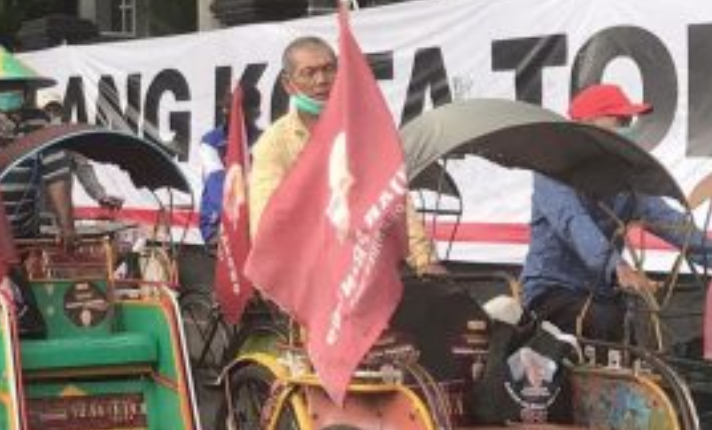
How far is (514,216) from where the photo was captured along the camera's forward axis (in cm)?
945

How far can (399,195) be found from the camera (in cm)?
420

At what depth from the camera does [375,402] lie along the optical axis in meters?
4.55

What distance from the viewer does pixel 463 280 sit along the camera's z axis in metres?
5.60

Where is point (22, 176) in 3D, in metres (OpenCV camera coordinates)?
(-1.62, -0.19, 7.51)

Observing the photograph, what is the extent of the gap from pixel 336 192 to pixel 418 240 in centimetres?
145

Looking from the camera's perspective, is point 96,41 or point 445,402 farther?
point 96,41

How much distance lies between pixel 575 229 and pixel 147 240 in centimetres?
546

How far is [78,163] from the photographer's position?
8734mm

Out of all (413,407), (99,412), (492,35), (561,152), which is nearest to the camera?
(413,407)

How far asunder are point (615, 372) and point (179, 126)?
8125 millimetres

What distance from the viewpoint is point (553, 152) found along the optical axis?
5.29m

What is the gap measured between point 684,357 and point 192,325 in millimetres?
5703

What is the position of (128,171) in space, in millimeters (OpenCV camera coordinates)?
(-1085, -210, 7426)

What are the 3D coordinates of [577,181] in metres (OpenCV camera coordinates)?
(0.75, -0.11, 5.43)

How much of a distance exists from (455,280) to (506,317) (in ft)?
1.19

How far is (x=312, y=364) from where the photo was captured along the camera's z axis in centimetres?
472

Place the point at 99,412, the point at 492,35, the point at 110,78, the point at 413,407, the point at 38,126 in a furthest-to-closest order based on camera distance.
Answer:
the point at 110,78
the point at 492,35
the point at 38,126
the point at 99,412
the point at 413,407

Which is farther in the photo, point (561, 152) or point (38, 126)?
point (38, 126)

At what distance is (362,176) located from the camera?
13.9ft

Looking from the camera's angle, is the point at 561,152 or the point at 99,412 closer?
the point at 561,152

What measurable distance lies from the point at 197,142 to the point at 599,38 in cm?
427

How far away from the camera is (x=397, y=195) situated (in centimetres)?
420
